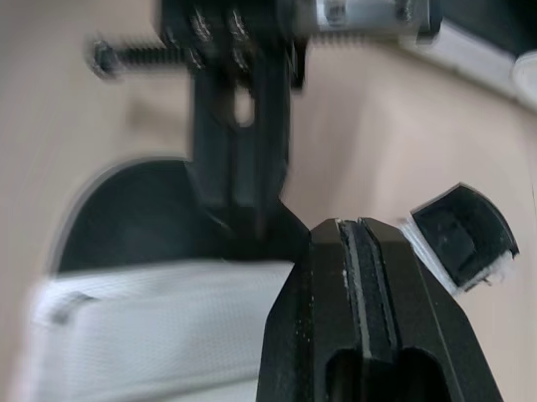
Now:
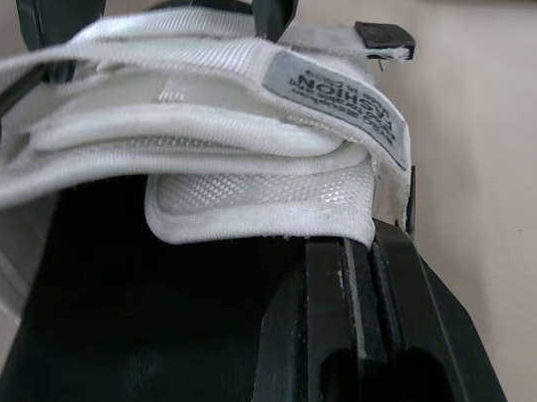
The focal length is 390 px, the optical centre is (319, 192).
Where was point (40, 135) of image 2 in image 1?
out of view
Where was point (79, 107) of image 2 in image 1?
out of view
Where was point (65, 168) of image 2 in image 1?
out of view
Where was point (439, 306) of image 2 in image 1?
on the gripper
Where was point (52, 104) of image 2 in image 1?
out of view
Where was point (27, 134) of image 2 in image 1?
out of view
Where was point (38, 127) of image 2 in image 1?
out of view
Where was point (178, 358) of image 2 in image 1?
out of view
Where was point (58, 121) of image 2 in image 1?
out of view
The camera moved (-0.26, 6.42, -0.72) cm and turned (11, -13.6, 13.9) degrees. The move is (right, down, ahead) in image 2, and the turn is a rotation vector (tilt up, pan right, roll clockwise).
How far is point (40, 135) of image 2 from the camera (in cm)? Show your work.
Match in image 1: out of view, so can't triangulate
Estimated depth ≈ 7.5 cm
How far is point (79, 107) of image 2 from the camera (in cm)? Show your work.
Match in image 1: out of view, so can't triangulate
Estimated depth ≈ 7.7 cm
